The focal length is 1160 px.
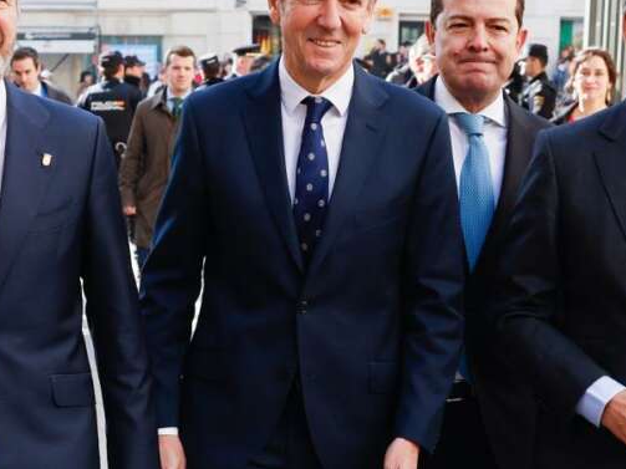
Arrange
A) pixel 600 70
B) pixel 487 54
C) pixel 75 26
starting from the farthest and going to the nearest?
pixel 75 26, pixel 600 70, pixel 487 54

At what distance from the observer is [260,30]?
74.8 feet

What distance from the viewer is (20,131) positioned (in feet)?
7.65

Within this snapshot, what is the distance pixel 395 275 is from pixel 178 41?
20.8 meters

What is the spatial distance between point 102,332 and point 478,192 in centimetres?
100

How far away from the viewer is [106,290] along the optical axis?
239cm

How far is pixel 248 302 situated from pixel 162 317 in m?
0.22

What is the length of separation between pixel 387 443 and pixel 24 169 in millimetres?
993

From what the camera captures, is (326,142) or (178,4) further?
(178,4)

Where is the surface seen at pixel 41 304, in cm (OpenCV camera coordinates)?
(-54, 14, 232)

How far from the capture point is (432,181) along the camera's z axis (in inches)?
101

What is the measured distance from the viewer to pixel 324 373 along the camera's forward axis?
250cm

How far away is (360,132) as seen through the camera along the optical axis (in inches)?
99.4

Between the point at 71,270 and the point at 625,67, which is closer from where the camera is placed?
the point at 71,270

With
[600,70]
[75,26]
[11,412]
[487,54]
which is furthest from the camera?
[75,26]

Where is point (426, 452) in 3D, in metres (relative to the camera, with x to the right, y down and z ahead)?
(0.25, 0.48, 2.52)

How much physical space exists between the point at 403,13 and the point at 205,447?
21.0 metres

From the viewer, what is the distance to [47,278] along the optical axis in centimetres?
232

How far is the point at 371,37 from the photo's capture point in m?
23.5

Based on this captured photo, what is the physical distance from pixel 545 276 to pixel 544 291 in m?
0.04

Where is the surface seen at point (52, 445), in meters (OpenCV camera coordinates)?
(-0.53, 0.43, 2.35)

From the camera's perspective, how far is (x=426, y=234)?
255 centimetres

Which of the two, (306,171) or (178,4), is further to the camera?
(178,4)
